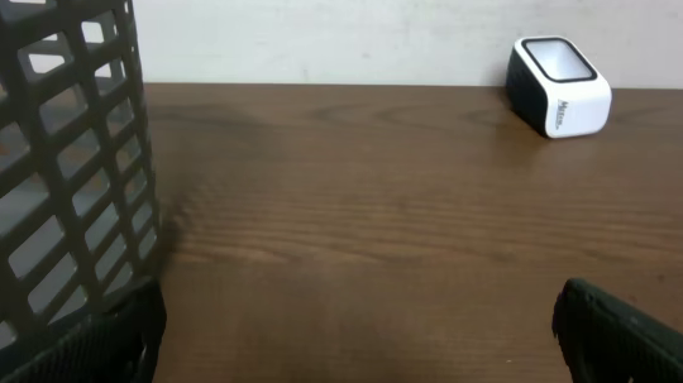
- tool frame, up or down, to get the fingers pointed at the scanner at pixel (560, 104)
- Down.
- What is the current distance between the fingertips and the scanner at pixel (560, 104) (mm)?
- Approx. 434 millimeters.
